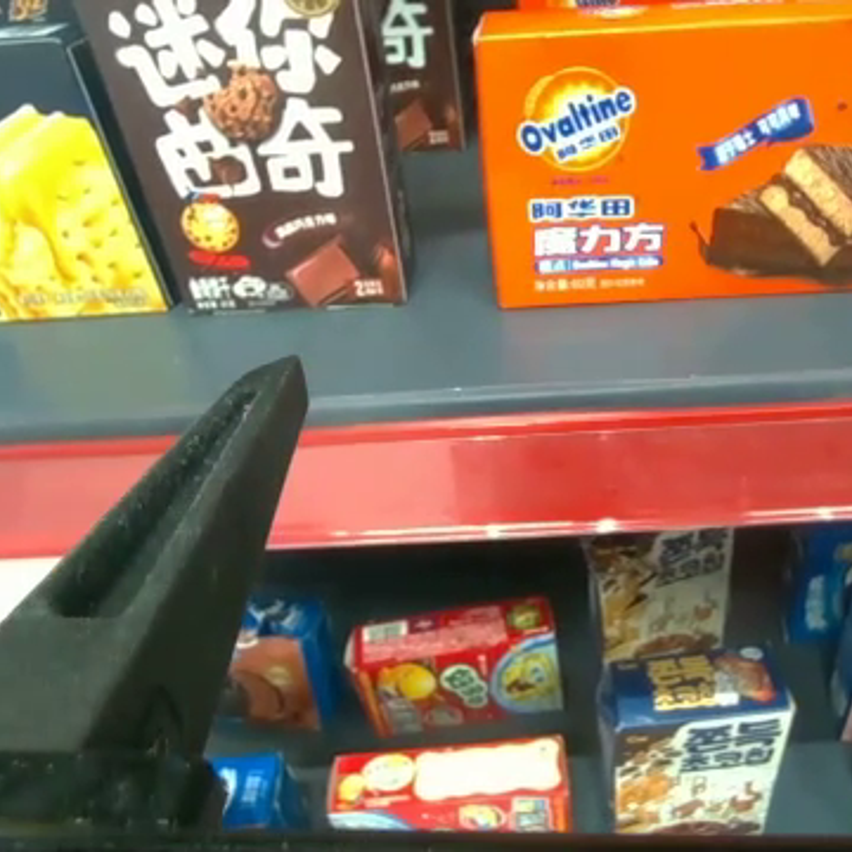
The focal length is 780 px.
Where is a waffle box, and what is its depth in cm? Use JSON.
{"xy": [242, 81], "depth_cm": 24.2}
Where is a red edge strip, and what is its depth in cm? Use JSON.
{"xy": [531, 474], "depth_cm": 24.9}
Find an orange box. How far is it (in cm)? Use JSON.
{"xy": [730, 145], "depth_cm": 24.6}
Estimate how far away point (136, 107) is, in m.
0.25
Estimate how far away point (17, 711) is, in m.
0.07
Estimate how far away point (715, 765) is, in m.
0.46
